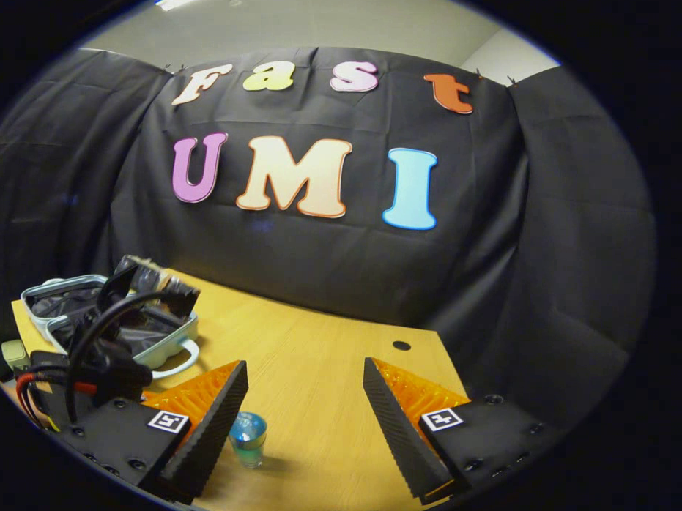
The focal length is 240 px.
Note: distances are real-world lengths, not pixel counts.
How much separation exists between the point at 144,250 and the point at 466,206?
1.360m

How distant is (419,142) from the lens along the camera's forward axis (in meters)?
0.733

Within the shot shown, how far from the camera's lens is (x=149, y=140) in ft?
2.476

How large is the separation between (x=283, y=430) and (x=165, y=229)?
0.949 metres

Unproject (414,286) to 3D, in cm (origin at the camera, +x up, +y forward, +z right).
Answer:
(-11.9, 77.8, 25.7)

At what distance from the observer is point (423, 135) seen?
73.0 centimetres

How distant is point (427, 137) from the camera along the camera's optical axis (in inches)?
28.70

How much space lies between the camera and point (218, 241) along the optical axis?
786mm

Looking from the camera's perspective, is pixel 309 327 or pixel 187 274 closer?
pixel 309 327

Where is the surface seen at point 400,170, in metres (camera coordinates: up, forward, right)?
(0.328, 0.744, 0.210)

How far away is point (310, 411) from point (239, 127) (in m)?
1.055

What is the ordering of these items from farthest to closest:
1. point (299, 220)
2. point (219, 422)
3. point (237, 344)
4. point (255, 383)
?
point (299, 220) > point (237, 344) > point (255, 383) > point (219, 422)

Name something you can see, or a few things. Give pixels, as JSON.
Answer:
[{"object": "open suitcase", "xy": [58, 293]}, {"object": "bottle", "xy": [247, 438]}]

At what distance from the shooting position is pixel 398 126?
73.1 cm

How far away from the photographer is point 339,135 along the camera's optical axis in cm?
74.4

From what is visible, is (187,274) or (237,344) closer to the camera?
(237,344)

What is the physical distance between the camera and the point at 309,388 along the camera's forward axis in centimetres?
40.2

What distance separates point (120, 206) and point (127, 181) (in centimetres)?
16.0
